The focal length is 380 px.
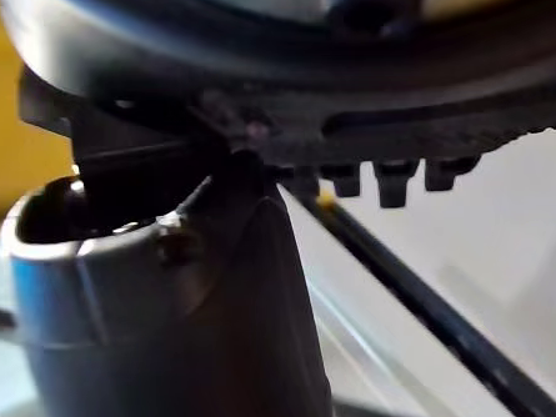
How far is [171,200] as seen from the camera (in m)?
0.069

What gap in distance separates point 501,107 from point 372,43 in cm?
2.6

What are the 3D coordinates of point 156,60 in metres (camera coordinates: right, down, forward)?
(-0.018, -0.022, 0.059)

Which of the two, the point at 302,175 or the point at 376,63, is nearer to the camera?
the point at 376,63

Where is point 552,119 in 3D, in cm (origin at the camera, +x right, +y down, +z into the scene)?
(4.9, -1.6, 6.2)

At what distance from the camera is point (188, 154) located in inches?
2.62

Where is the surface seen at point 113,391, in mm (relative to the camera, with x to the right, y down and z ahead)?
(-24, 27, 59)

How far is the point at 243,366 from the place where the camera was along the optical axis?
6.4cm

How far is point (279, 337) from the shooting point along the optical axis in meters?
0.072

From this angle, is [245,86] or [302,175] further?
[302,175]

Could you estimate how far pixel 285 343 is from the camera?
0.242 ft

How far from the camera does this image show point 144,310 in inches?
2.23

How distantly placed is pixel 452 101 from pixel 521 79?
1.1 centimetres

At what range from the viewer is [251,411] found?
0.218 ft

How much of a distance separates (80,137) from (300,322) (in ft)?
0.174

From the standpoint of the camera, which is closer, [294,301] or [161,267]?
[161,267]

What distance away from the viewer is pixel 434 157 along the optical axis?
0.071 m

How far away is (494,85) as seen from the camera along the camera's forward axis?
56 millimetres

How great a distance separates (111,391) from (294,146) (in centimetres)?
4.8

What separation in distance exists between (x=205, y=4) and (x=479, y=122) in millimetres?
48
